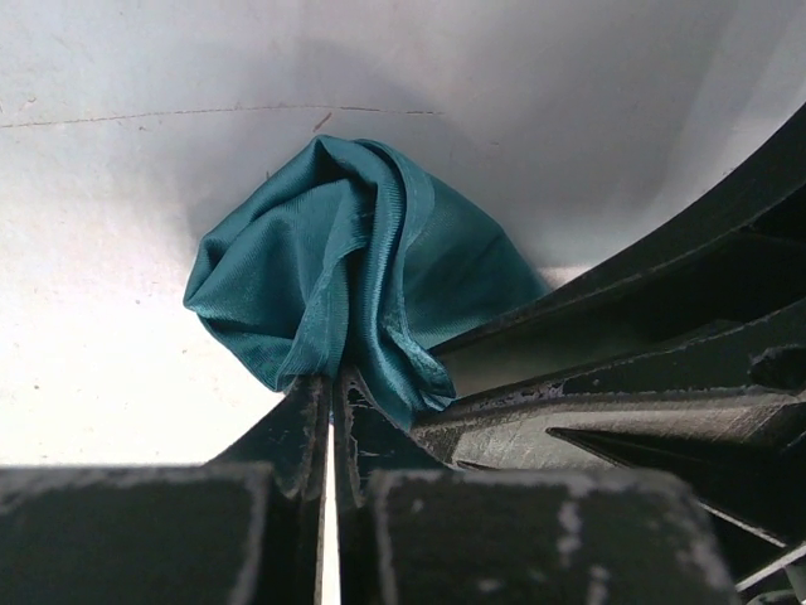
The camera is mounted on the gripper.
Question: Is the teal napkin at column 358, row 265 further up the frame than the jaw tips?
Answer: Yes

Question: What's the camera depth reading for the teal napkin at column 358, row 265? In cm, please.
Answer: ~12.4cm

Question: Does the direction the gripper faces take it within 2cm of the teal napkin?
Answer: No

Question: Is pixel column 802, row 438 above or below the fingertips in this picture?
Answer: Below

